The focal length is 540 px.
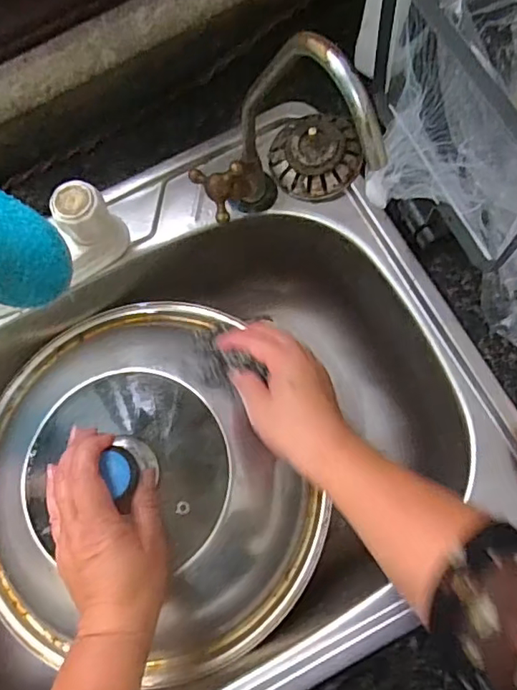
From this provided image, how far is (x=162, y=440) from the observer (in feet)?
1.664

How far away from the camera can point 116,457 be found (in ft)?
1.221

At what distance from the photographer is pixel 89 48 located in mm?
448

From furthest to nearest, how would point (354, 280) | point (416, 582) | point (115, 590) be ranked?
point (354, 280) → point (115, 590) → point (416, 582)

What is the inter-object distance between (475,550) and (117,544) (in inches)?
8.51

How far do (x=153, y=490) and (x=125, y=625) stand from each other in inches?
3.33

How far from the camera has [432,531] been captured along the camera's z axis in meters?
0.289

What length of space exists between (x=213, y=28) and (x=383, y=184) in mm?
251

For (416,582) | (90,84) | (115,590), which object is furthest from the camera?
(90,84)

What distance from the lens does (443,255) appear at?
0.443 metres

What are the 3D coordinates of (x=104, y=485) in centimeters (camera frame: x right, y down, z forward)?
(-10.2, 9.3, 35.9)

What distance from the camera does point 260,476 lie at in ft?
1.448

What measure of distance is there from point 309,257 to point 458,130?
0.752 feet

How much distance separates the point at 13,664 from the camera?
478 mm

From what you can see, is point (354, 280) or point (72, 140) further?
point (354, 280)

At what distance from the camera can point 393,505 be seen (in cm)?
30.5

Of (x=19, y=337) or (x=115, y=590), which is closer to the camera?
(x=115, y=590)

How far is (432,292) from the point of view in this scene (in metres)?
0.429

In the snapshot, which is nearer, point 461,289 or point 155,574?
point 155,574

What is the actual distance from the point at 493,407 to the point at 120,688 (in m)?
0.308

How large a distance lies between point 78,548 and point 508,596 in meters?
0.254

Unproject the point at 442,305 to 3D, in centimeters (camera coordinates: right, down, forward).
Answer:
(14.4, -3.1, 42.4)

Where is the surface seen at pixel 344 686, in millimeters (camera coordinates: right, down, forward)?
(59, 234, 372)
